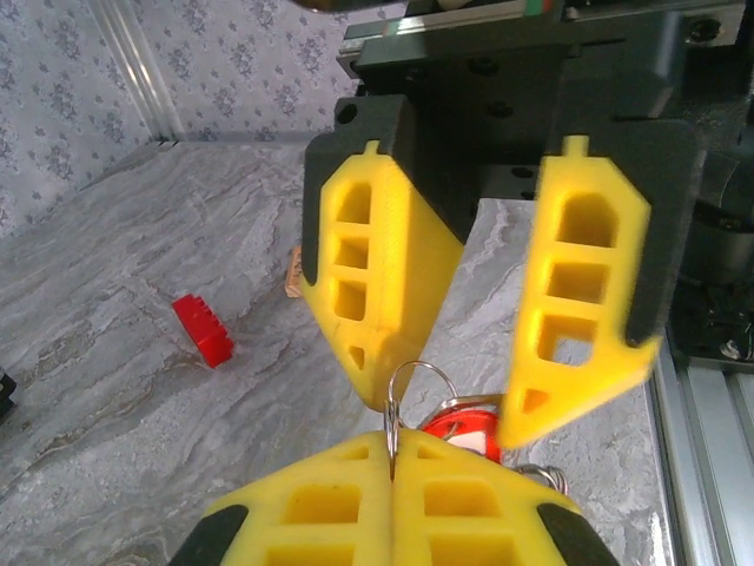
Sweeping your eyes right to left across the picture, which one do you see second, the red block at (x=203, y=330) or the red-headed key at (x=462, y=428)?
[1] the red block [2] the red-headed key
Answer: 1
Sweeping the red-headed key at (x=462, y=428) farther from the red block at (x=203, y=330): fingers go on which side of the red-headed key at (x=462, y=428), right or left, in the camera view?
[1] left [2] right
Answer: 1
Would a camera move just long enough to touch the red-headed key at (x=462, y=428) be too short to touch the red block at (x=203, y=330)?
[1] yes [2] no
Answer: 1
